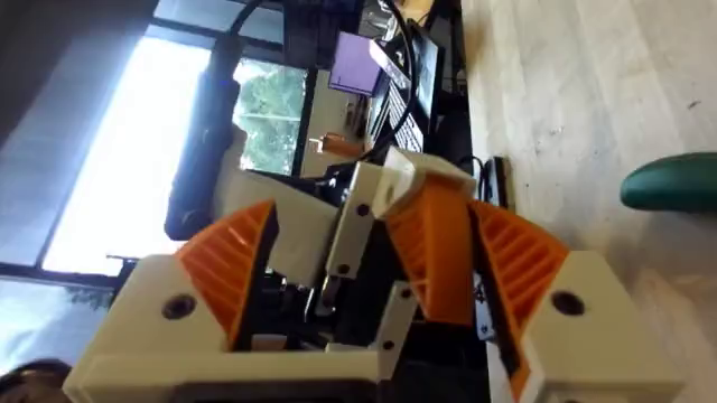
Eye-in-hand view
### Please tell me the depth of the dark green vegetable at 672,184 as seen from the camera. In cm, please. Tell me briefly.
From the lens, the dark green vegetable at 672,184 is about 21.3 cm away.

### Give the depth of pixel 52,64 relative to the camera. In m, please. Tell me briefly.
The z-distance from the camera to pixel 52,64 is 2.225 m.

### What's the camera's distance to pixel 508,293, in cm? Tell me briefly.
In this image, the depth of pixel 508,293 is roughly 11.8 cm.

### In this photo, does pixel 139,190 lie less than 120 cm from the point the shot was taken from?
No

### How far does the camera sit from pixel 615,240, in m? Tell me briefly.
Pixel 615,240 has a depth from the camera of 0.284 m.

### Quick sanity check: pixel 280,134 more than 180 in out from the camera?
No

